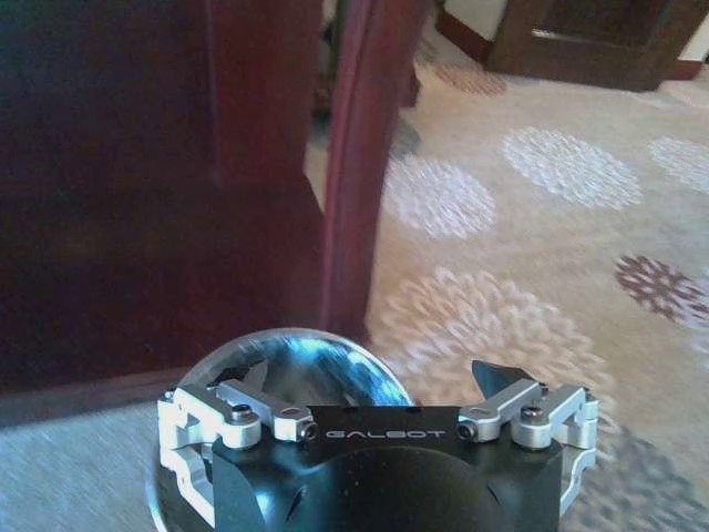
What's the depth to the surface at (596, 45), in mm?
1579 mm.
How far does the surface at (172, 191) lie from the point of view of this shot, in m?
0.778 m.
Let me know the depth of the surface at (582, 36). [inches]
61.8 in.
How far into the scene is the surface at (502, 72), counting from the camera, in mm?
1632 mm.
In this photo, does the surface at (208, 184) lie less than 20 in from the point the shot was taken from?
No.
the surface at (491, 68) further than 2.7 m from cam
No.
